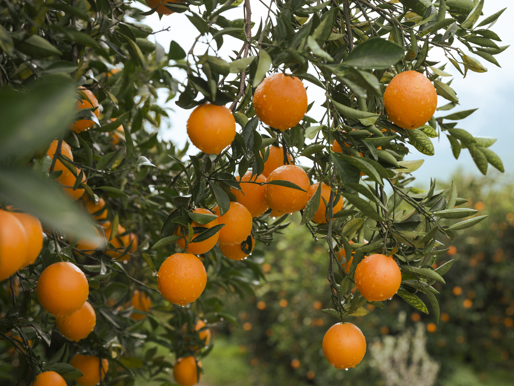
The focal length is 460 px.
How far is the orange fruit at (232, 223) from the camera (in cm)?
93.7
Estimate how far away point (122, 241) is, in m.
1.521
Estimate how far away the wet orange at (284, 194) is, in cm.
93.1
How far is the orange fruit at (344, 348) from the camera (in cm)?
96.0
